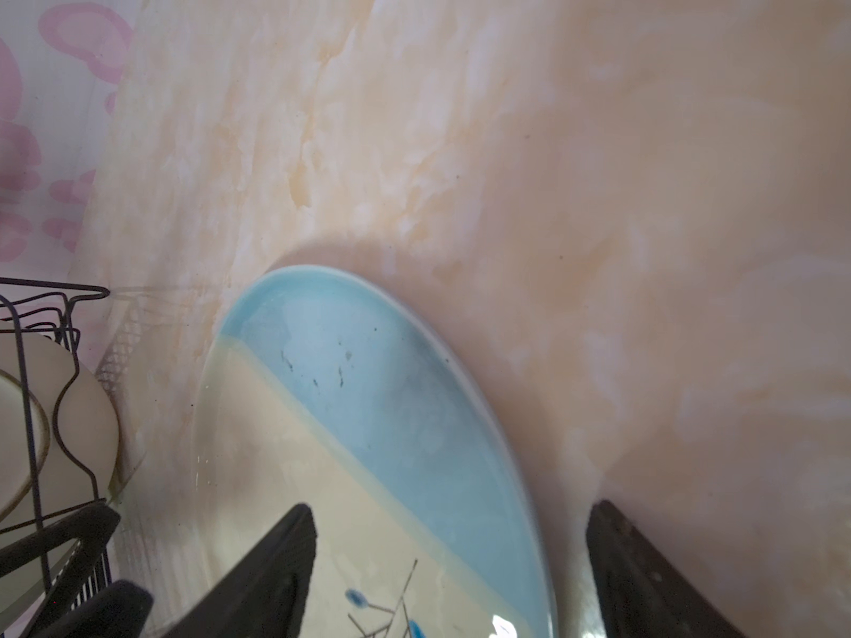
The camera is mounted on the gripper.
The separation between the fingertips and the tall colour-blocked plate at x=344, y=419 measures 2.7 inches.
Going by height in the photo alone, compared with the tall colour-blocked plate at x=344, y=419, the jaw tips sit lower.
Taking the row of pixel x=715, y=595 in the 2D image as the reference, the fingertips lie above it.
